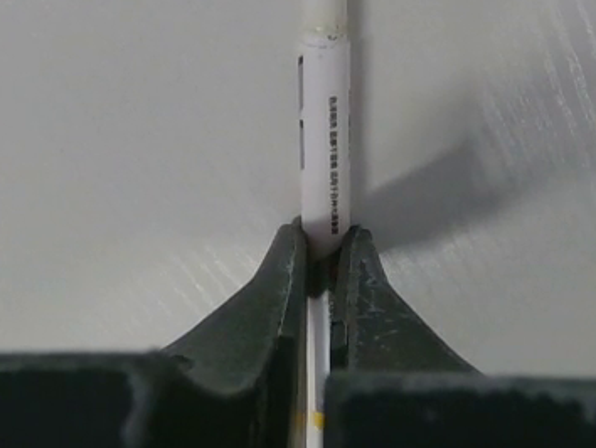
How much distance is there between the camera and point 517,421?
33 mm

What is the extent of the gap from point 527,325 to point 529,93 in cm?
6.0

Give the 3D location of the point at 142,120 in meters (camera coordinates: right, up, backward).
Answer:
(-0.032, 0.022, -0.139)

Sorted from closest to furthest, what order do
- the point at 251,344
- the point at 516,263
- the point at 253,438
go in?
the point at 253,438
the point at 251,344
the point at 516,263

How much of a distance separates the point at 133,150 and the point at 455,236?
0.073 m

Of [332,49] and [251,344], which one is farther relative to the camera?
[332,49]

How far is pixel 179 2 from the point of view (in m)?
0.125

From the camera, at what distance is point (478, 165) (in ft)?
0.448

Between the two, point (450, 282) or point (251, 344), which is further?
point (450, 282)

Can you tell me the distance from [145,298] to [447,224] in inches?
2.91

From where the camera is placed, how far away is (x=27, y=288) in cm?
16.6

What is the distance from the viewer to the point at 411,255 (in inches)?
5.91

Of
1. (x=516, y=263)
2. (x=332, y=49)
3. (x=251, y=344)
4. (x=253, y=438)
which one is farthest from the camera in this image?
(x=516, y=263)

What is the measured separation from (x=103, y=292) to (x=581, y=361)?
0.388 feet

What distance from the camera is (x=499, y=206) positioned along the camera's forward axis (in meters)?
0.141

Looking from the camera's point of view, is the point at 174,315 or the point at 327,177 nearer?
the point at 327,177

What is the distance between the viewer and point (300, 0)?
0.399 ft

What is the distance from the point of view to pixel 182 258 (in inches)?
6.17

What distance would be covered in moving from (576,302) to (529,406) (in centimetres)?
13.2

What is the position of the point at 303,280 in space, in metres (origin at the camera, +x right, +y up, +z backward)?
(0.001, -0.009, -0.110)

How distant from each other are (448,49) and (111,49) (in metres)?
0.066

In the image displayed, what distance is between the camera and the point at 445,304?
0.157m

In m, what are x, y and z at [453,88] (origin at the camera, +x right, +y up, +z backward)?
(0.031, 0.027, -0.128)
